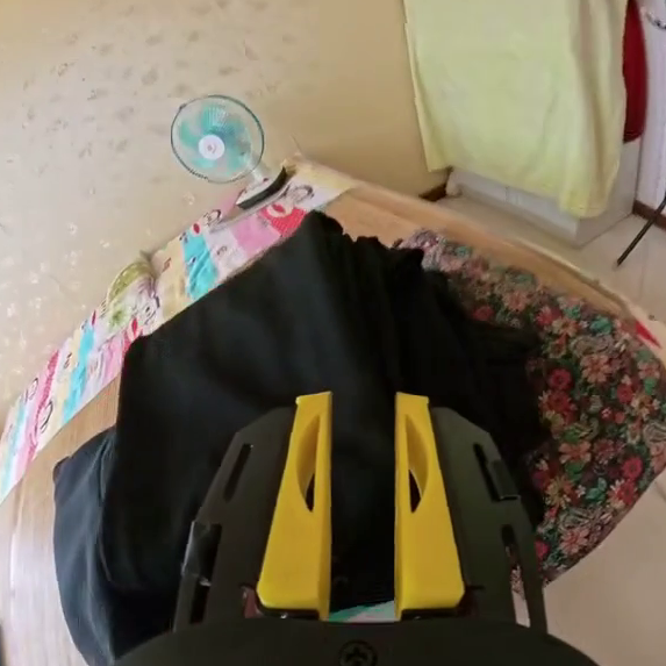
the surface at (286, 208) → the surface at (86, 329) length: 115 cm
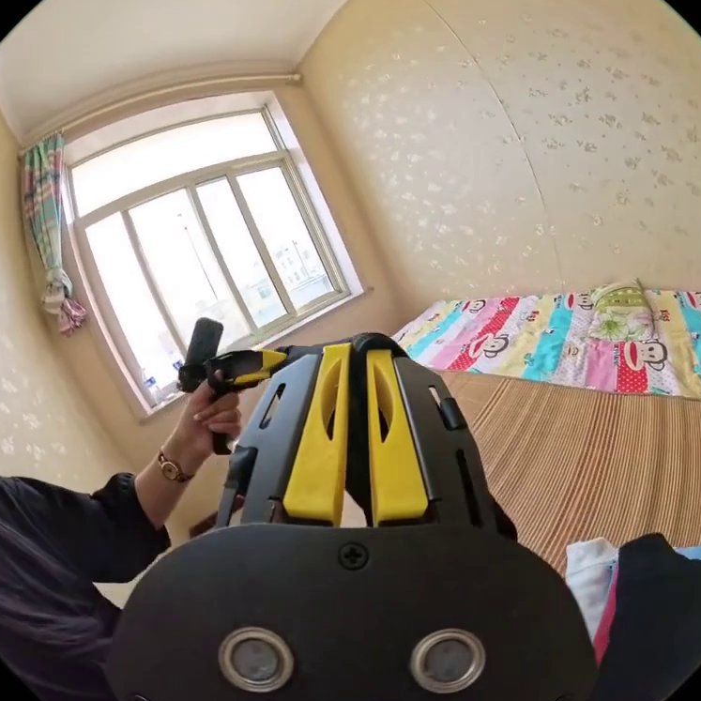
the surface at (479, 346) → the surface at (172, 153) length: 246 cm
